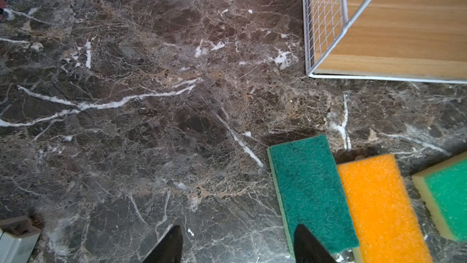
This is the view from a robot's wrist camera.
1. Slicing the image top to bottom at a point between the orange sponge located at (391,255) and the table green sponge located at (306,177), would the orange sponge located at (391,255) be in the left or right half?
right
2. Suppose the planner mirrors the frame horizontally. Which side, left or right, holds the table green sponge located at (306,177)?
left
